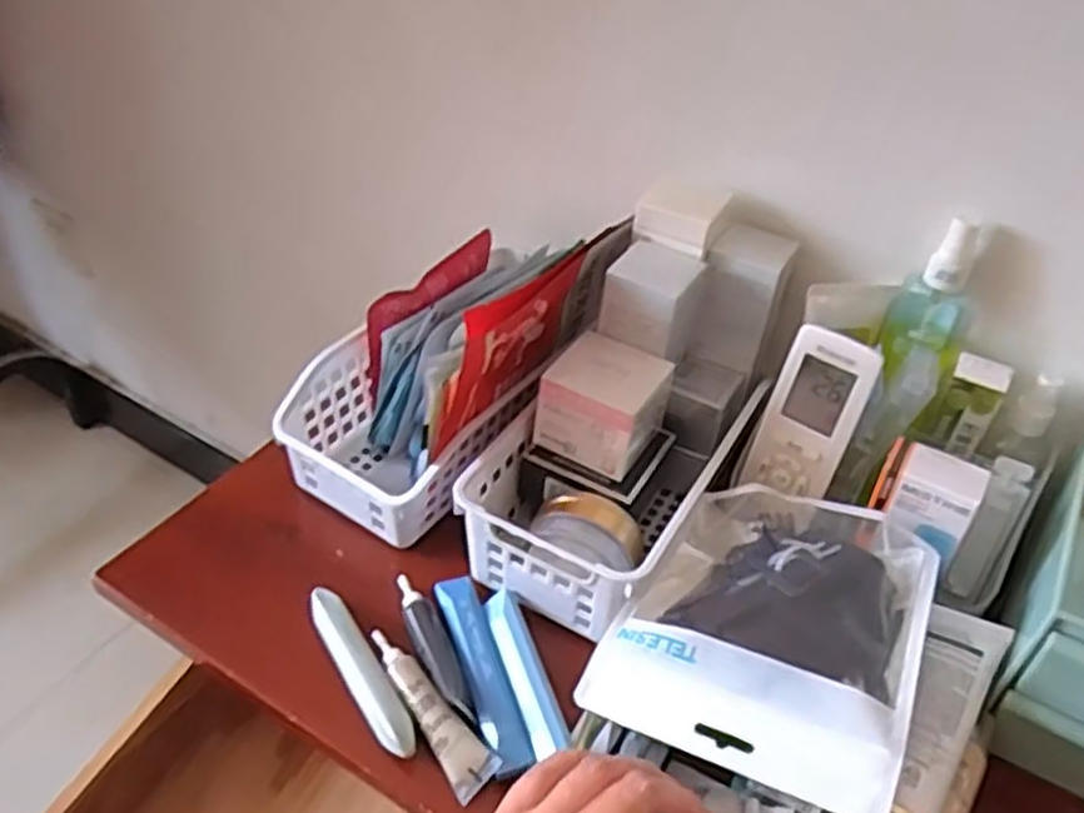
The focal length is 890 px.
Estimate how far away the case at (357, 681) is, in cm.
50.1
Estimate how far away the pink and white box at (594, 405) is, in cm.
55.9
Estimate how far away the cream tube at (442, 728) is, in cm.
48.9
